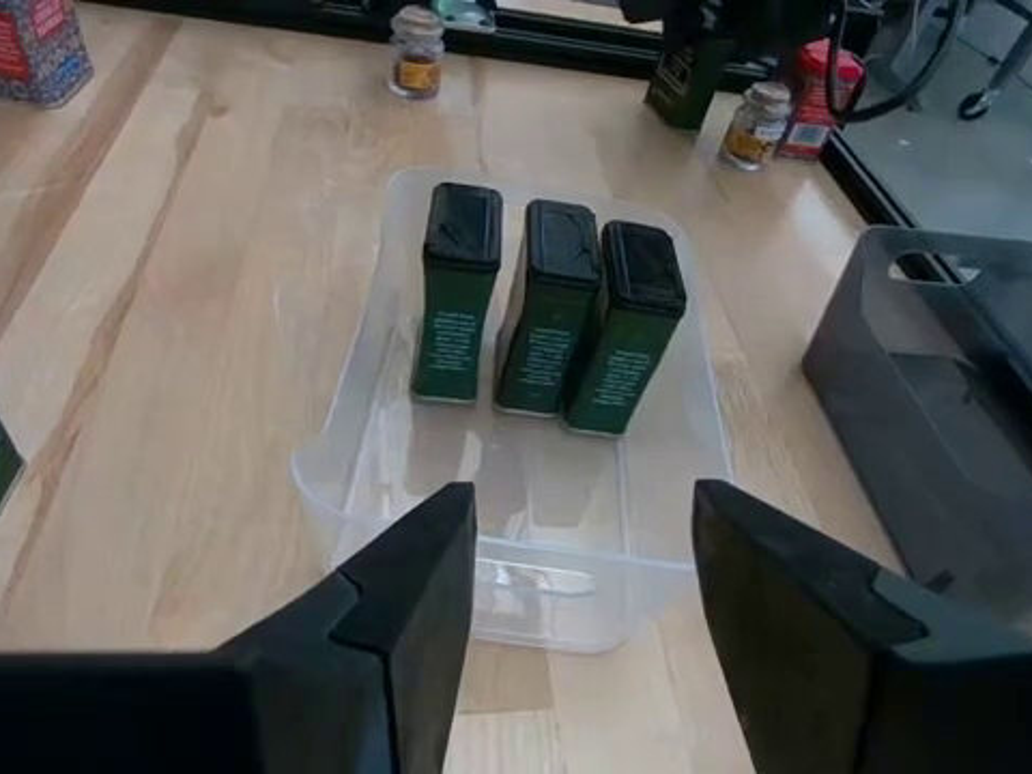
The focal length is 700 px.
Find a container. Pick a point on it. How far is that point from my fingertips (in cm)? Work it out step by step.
Where the fingertips would meet: pixel (579, 507), depth ≈ 10.9 cm
Container: pixel (560, 278), depth ≈ 27.8 cm
Ahead = object depth - fingertip depth = 27.8 - 10.9 = 16.9 cm
Right of the fingertips ≈ 0.8 cm
Down from the fingertips ≈ -6.3 cm
Straight-line distance = sqrt(ahead^2 + right^2 + down^2) = sqrt(16.9^2 + 0.8^2 + (-6.3)^2) = 18.1 cm
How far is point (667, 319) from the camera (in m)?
0.28
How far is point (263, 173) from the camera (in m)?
0.44
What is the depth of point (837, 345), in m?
0.37
